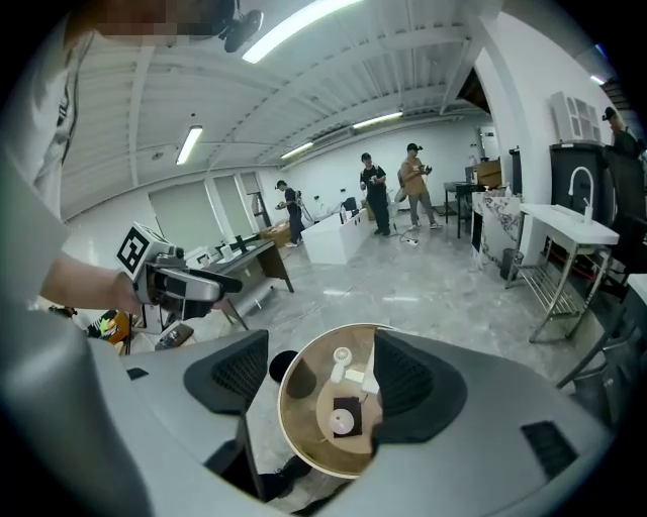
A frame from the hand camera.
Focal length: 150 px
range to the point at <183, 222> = 2.99 metres
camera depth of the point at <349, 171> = 4.64 metres
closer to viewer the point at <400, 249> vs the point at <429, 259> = the point at <429, 259>
